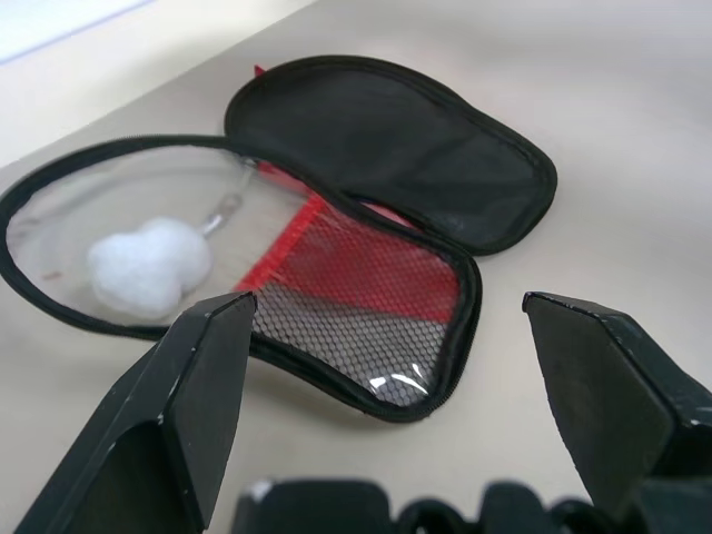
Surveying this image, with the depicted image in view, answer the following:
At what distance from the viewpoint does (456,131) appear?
12.44 inches

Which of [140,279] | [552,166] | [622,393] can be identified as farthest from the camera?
[552,166]

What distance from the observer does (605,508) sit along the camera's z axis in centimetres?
7.1

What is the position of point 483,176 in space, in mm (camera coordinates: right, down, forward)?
(83, -61, 287)

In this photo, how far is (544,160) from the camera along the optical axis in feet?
0.964

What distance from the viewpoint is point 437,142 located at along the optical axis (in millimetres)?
310

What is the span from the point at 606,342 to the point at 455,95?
0.990 ft

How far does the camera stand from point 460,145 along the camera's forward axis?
12.13 inches

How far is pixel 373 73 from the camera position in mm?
353

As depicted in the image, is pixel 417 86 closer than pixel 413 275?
No

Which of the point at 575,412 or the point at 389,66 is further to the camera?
the point at 389,66

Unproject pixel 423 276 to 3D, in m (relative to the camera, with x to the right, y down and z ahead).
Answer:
(0.034, 0.004, 0.220)

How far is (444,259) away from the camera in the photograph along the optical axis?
0.748ft

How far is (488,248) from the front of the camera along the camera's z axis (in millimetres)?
242

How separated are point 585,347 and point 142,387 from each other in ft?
0.242

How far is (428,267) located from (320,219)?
64 millimetres

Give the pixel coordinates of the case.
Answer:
(334,223)

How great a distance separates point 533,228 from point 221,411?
0.248 m
